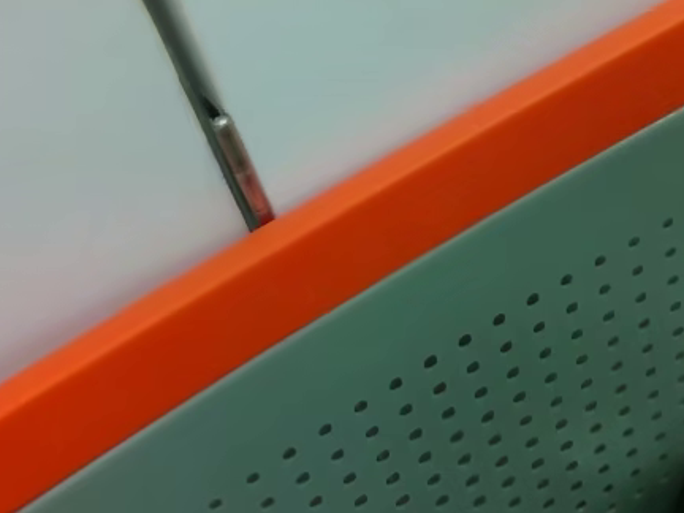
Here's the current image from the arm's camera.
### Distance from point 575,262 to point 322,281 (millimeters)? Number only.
68

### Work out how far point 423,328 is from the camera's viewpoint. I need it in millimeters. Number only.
221

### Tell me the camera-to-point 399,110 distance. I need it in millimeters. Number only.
204

